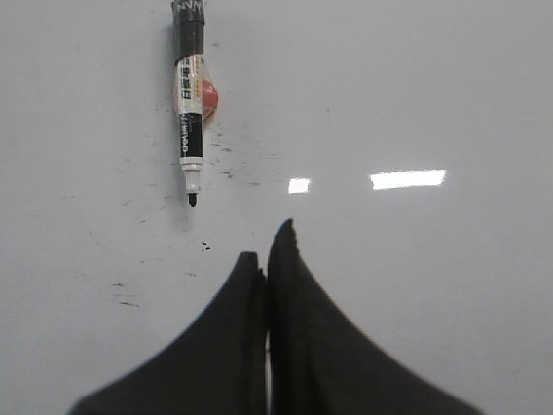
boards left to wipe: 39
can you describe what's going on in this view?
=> a black and white marker hangs tip-down in the upper left against a pale, shiny surface, with something round and red behind it. there are small dark specks around the marker and two bright reflections to its right. black gripper fingers come up from the bottom of the view.
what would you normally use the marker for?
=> it's used for writing or drawing on a surface.
i need the depth for point (400,220)
Roughly is fine.
=> 33 cm
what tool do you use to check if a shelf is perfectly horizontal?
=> a spirit level
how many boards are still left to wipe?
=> there are 39 boards left to wipe.
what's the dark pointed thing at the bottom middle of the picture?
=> the black gripper fingers
Estimate the camera's range to point (75,244). Roughly is fine.
=> 32 cm
